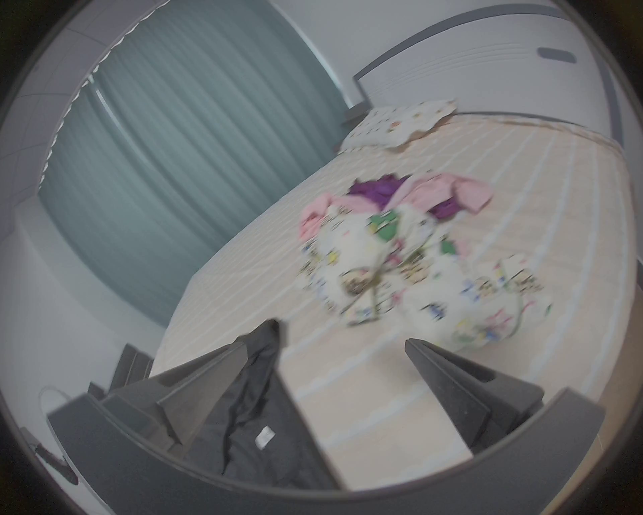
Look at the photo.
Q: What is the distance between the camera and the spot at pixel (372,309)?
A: 8.6in.
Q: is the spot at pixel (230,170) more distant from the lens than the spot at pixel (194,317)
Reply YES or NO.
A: YES
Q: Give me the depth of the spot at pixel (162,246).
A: Somewhere near 52.9in.
